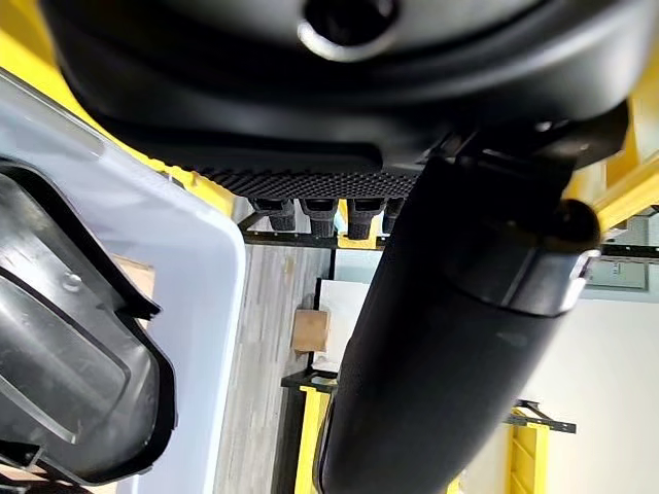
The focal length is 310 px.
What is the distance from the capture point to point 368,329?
0.274ft

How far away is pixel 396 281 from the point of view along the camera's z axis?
0.07 metres

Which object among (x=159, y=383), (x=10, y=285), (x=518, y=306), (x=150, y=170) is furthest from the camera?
(x=159, y=383)

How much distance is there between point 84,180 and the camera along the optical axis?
236mm

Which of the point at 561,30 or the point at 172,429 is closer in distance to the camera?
the point at 561,30

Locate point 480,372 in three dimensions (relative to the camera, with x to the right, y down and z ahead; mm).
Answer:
(30, 25, 70)

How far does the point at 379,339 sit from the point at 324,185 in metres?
0.04

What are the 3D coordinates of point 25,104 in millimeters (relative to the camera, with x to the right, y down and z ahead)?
(-178, -86, 170)

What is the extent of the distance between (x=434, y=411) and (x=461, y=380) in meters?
0.01

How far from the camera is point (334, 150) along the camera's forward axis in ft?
0.19

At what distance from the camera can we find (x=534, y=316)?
62 mm

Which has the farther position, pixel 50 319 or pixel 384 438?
pixel 50 319

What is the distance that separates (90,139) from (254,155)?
0.22m

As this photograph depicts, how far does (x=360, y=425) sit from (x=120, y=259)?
0.30 metres

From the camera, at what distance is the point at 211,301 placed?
0.39 metres

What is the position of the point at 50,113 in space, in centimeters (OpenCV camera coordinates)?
(-17.4, -8.6, 18.2)

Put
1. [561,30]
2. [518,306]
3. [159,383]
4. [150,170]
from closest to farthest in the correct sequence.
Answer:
1. [561,30]
2. [518,306]
3. [150,170]
4. [159,383]

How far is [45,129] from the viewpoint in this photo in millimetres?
187

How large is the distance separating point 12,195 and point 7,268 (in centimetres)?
4.7

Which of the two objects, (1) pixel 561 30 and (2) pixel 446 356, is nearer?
(1) pixel 561 30

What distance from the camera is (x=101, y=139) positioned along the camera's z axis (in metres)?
0.21

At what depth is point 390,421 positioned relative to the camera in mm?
78

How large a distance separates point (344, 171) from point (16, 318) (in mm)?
266
